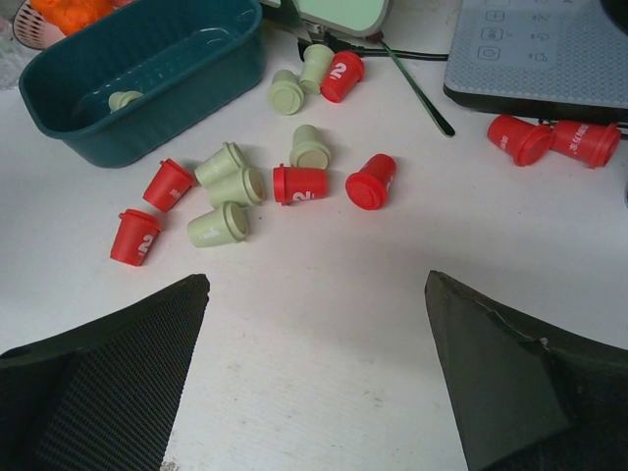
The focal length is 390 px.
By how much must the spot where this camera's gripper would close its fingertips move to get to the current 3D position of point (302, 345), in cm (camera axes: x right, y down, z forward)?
(-0.5, 6.0, 13.1)

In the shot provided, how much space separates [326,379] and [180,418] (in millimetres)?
106

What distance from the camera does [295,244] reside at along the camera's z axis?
0.320 m

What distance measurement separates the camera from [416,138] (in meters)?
0.355

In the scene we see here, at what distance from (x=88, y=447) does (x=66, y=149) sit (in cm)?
43.9

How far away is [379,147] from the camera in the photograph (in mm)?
356

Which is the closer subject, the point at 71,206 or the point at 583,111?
the point at 583,111

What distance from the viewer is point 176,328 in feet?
0.394

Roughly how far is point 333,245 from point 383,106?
0.160m

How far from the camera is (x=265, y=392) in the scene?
268 mm

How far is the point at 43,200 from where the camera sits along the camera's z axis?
15.31 inches

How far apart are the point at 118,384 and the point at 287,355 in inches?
7.86

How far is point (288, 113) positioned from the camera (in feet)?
1.272

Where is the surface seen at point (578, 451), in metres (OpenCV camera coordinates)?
(0.045, 0.037, 0.065)

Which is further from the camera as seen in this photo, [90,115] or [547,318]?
[90,115]

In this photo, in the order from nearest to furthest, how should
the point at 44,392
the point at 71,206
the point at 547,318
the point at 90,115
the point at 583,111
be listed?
the point at 44,392 → the point at 547,318 → the point at 583,111 → the point at 71,206 → the point at 90,115

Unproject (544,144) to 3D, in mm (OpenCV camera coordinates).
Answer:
(182, -75, 306)

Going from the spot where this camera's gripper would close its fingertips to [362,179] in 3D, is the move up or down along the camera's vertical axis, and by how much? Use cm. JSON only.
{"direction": "up", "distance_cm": 6.4}

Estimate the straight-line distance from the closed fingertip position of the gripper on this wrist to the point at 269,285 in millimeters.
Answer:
162

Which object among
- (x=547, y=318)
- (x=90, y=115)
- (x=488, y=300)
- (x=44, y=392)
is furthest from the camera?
(x=90, y=115)

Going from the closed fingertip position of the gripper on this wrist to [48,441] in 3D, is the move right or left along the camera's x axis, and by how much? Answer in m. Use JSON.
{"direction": "left", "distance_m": 0.041}

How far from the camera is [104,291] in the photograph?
327 mm

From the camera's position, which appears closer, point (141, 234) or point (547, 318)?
point (547, 318)

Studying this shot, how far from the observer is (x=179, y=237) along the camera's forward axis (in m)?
0.341

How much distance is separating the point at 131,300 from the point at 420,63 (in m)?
0.362

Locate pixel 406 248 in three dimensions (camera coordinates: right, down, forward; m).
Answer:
(0.071, 0.009, 0.304)

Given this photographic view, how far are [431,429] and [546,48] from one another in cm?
31.4
